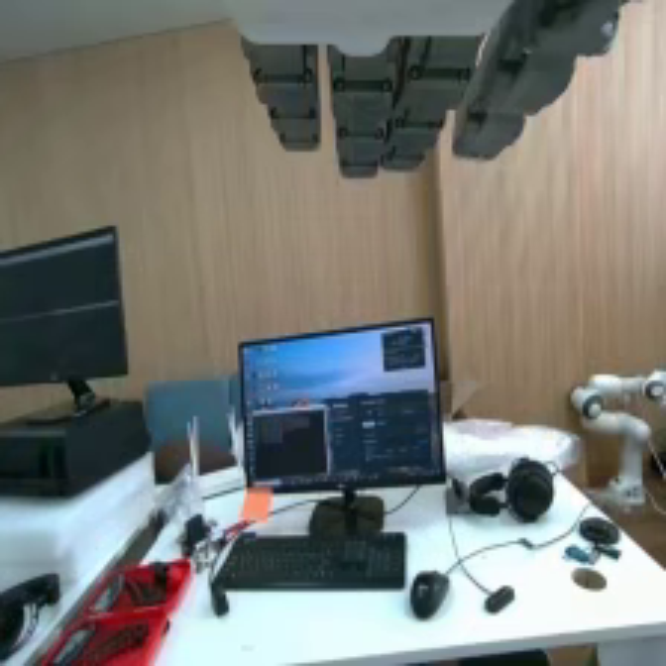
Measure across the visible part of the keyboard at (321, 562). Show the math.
Physical size ≈ 42.4 cm
Opposite edges: (227, 564), (402, 561)
Size in pixels = √((402 − 227)² + (564 − 561)²) = 175 px
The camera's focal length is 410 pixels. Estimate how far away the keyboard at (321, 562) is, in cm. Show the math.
Depth = focal length × physical size ÷ size in pixels = 410 × 42.4 ÷ 175 = 99.3 cm
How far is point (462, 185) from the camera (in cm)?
248.9
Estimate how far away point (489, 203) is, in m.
2.49
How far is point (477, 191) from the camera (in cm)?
248.5
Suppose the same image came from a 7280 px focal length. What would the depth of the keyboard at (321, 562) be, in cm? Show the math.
Depth = focal length × physical size ÷ size in pixels = 7280 × 42.4 ÷ 175 = 1763.8 cm
